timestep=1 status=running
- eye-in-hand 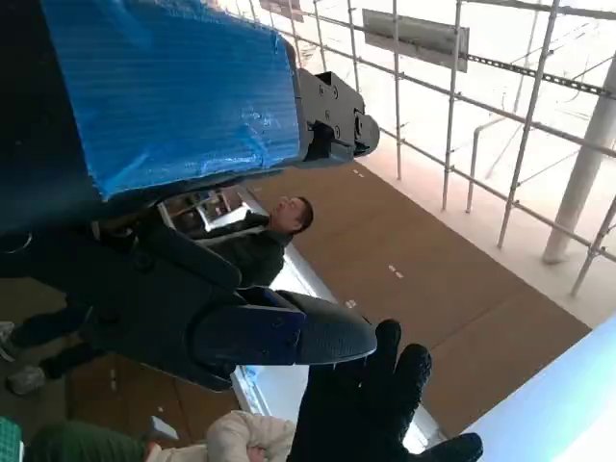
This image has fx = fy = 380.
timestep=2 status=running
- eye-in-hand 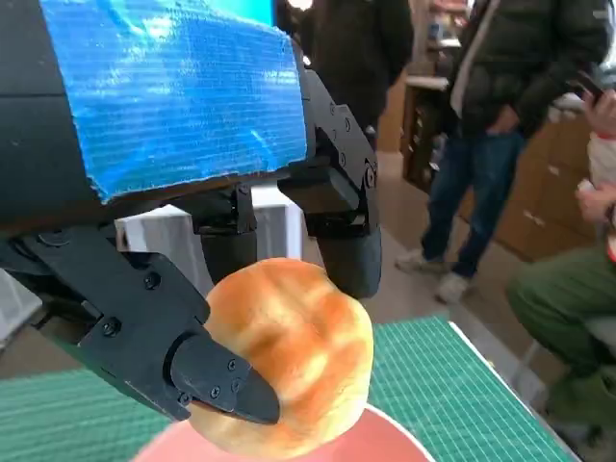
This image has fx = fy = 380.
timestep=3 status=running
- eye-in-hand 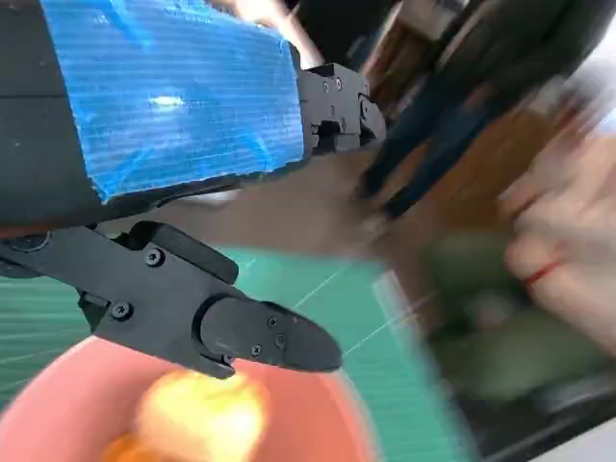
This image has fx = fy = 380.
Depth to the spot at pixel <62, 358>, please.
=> 0.19 metres
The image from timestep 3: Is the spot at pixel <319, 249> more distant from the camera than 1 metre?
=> Yes
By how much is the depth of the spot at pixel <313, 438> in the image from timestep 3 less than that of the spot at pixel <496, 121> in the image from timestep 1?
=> 2.49 metres
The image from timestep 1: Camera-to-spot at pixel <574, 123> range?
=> 2.45 metres
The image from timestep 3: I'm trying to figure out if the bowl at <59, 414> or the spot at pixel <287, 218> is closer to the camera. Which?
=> The bowl at <59, 414>
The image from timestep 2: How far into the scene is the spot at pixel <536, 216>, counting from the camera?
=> 1.99 metres
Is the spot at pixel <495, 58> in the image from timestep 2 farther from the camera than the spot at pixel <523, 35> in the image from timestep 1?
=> No
